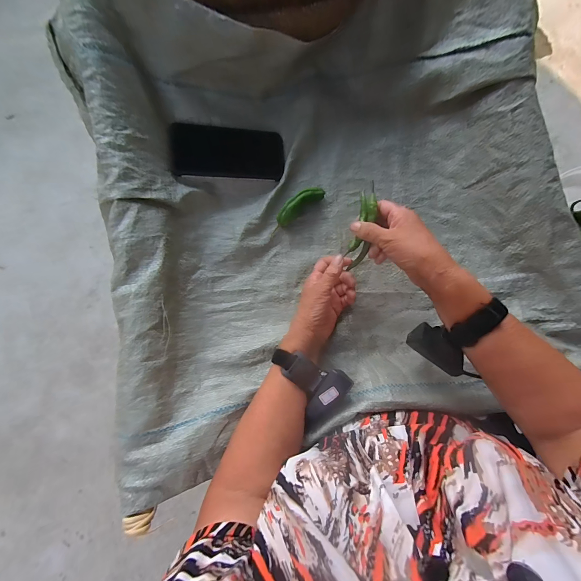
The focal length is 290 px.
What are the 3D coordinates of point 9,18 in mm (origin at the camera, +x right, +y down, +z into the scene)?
(-1116, -1079, 1188)

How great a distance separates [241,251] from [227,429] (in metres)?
0.256

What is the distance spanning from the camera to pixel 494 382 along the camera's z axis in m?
0.313

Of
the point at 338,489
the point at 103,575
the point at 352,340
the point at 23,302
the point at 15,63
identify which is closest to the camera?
the point at 338,489

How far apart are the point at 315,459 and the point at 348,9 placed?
627mm

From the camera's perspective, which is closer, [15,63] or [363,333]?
[363,333]

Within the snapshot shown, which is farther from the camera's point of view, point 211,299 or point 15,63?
point 15,63

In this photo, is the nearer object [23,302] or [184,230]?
[184,230]

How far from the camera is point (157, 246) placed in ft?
1.297

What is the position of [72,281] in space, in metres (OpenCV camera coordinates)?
(-0.672, -0.024, 0.905)

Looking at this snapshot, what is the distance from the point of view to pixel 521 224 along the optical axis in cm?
40.2

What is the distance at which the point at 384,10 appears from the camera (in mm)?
418

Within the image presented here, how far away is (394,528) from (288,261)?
13.79 inches

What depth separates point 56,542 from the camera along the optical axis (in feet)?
2.321

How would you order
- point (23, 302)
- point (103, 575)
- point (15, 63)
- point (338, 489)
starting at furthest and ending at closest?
1. point (15, 63)
2. point (23, 302)
3. point (103, 575)
4. point (338, 489)

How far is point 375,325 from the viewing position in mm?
429

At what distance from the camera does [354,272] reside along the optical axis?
0.458 metres

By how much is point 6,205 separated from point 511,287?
1.423m

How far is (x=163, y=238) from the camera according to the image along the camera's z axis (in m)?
0.402

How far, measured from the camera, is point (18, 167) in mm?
1031

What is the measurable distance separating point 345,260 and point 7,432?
3.423ft

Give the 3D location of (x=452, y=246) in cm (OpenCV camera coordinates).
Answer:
(26.0, -6.9, 45.3)

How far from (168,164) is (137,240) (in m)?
0.134
